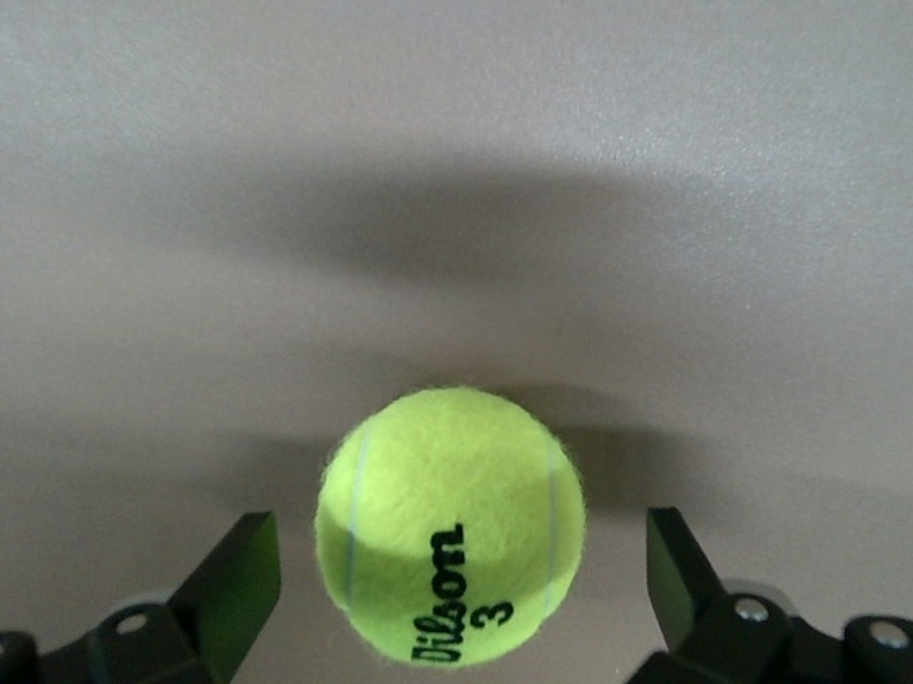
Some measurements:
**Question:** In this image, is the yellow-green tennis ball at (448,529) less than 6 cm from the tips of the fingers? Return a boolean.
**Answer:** True

